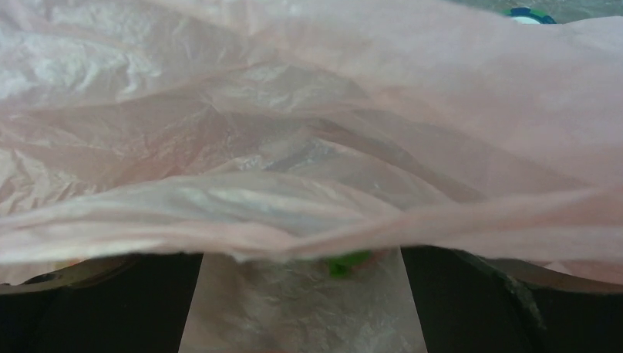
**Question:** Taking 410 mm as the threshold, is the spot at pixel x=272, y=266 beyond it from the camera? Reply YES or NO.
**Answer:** NO

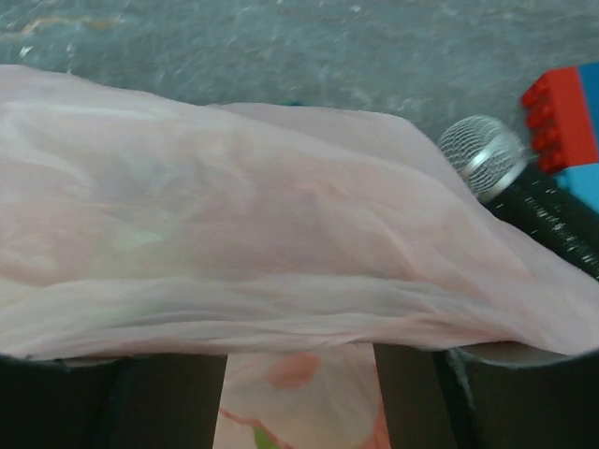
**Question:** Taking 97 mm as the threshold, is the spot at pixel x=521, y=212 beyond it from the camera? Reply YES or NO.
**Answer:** YES

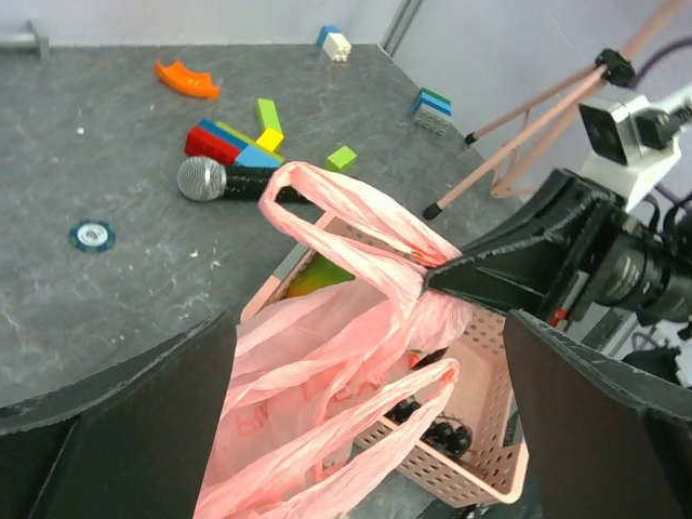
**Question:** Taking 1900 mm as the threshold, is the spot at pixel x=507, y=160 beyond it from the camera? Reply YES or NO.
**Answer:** NO

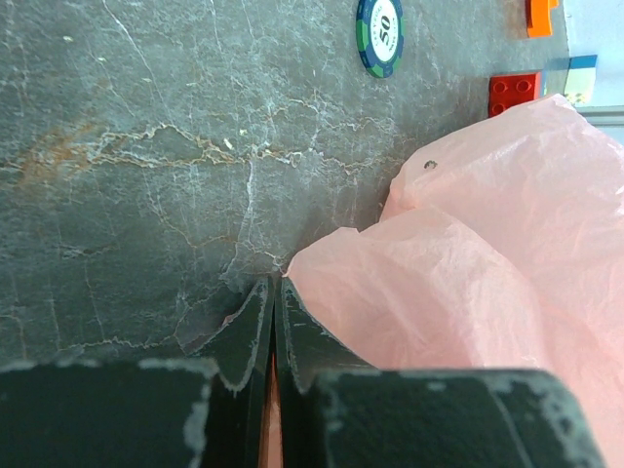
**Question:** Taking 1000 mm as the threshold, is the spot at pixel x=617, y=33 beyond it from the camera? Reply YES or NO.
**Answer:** NO

